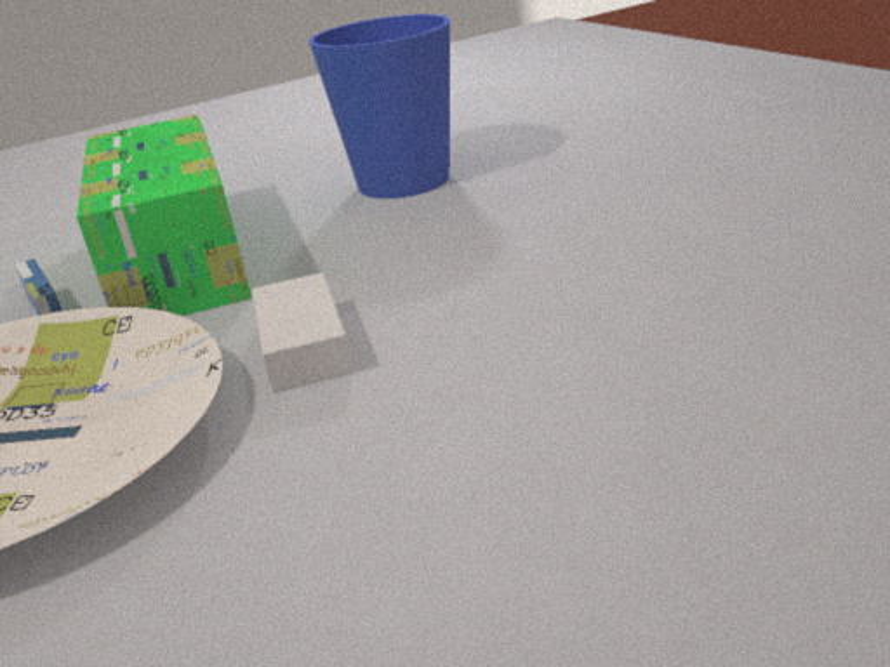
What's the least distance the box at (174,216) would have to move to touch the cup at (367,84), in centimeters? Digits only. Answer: 8
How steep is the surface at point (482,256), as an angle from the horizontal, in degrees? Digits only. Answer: 0
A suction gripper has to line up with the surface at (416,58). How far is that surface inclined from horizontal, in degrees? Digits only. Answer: 82
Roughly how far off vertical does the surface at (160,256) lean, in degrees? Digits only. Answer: 0
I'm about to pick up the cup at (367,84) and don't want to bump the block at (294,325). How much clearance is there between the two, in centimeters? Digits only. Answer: 15
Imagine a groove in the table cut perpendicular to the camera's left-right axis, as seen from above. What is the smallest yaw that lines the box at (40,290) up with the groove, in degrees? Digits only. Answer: 28
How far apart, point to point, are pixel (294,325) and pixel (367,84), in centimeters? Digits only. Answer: 20
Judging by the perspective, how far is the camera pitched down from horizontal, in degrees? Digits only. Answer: 28
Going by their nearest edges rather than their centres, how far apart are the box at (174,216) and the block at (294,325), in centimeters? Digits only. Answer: 3
